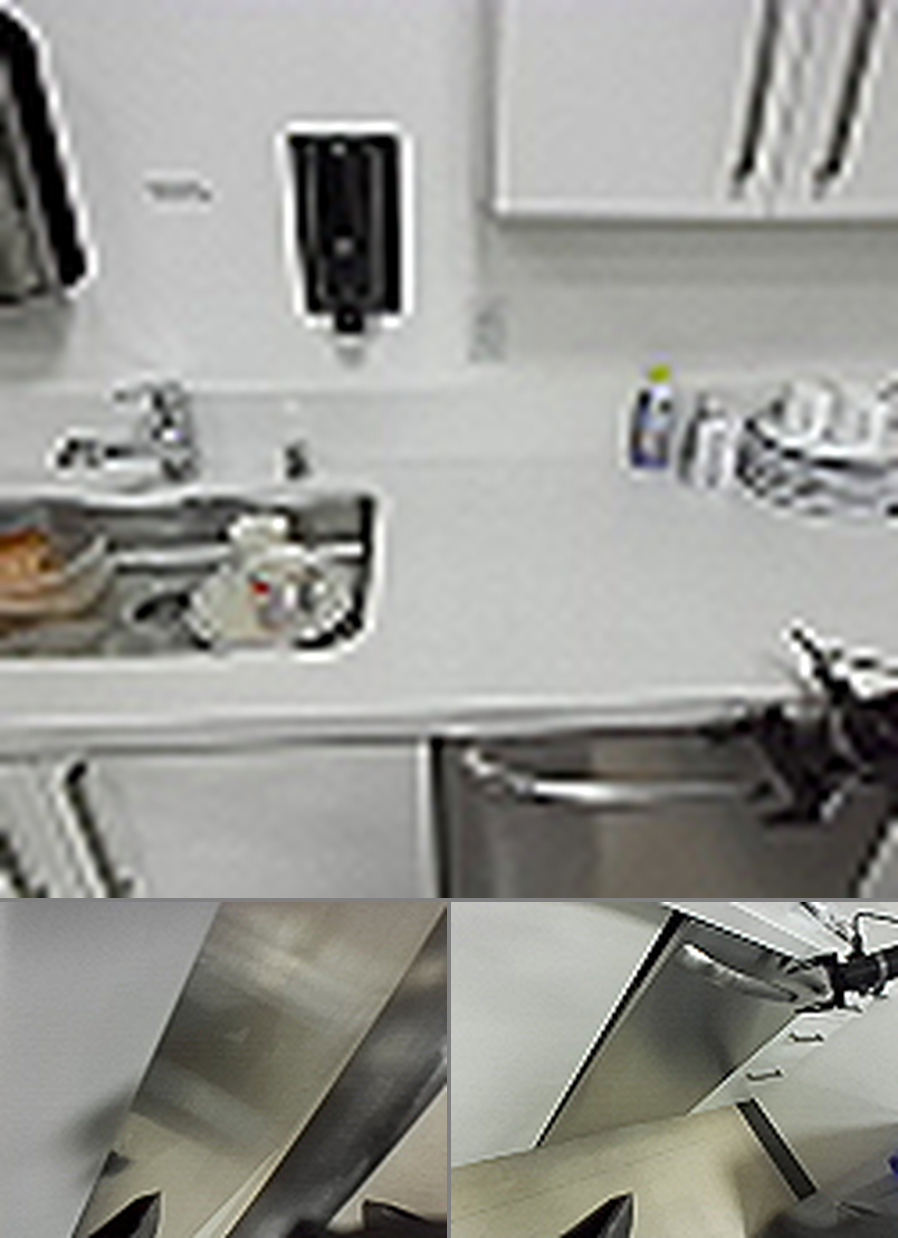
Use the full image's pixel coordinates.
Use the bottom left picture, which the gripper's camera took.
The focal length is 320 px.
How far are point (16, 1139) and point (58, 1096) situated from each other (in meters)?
0.012

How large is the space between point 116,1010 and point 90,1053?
1.2 centimetres

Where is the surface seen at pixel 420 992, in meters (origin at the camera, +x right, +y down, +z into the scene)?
(0.078, -0.031, 0.131)

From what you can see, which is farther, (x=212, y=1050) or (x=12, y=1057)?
(x=212, y=1050)

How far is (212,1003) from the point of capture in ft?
0.487

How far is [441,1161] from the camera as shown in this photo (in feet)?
2.391

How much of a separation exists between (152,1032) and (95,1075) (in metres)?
0.019

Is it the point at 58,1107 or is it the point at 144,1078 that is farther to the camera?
the point at 144,1078

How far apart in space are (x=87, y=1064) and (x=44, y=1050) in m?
0.014

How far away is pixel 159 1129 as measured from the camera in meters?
0.146

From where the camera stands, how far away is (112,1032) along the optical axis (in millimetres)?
74

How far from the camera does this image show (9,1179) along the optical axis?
0.075m

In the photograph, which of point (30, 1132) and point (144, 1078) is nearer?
point (30, 1132)

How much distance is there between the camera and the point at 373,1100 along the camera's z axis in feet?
0.453

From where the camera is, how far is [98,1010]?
0.216 ft

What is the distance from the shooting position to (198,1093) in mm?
164

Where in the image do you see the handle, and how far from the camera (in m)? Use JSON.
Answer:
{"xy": [380, 1100], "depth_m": 0.137}

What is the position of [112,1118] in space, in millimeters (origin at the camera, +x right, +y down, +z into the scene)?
(-33, 15, 96)
